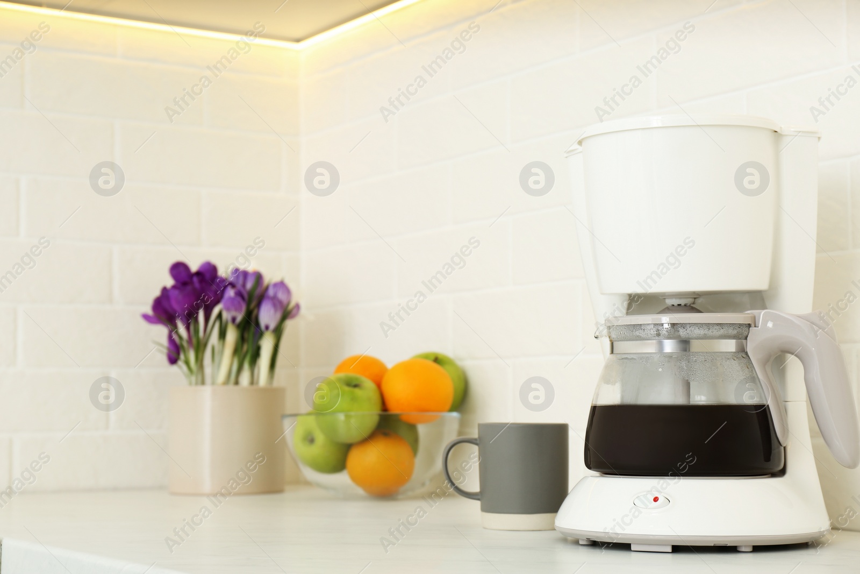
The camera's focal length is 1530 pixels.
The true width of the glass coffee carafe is 0.14 m.
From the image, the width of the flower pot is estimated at 0.13 m.
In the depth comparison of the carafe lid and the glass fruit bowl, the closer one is the carafe lid.
